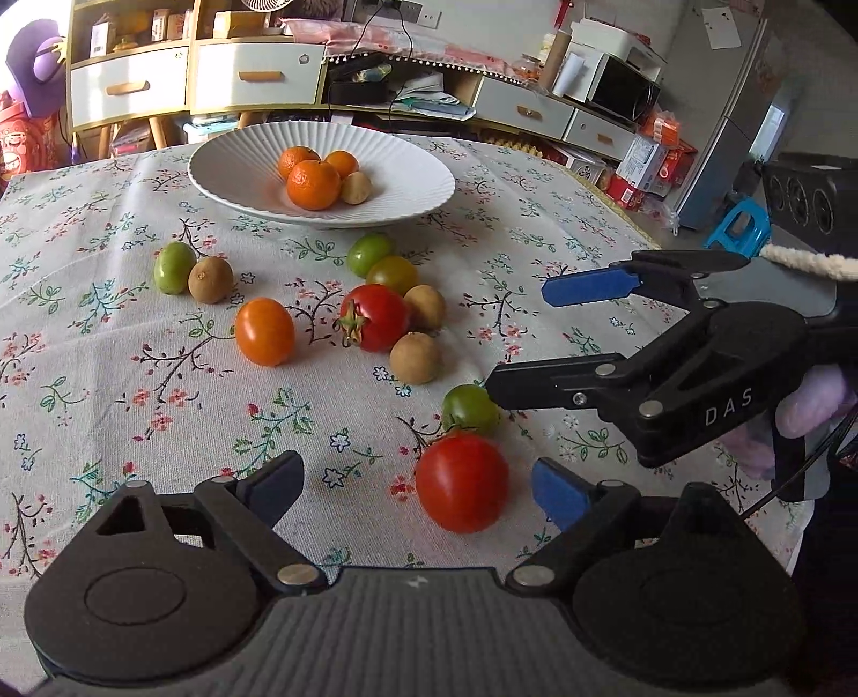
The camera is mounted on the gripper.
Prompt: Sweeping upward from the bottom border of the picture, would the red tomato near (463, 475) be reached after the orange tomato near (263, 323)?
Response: no

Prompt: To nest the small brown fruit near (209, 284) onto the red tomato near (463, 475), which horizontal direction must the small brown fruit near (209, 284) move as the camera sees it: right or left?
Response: right

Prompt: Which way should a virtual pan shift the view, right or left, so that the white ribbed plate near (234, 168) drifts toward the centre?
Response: left

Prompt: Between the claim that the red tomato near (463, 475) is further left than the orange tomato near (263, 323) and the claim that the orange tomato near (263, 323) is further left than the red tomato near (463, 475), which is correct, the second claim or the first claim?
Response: the second claim

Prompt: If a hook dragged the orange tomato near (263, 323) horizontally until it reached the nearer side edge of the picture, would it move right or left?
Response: left

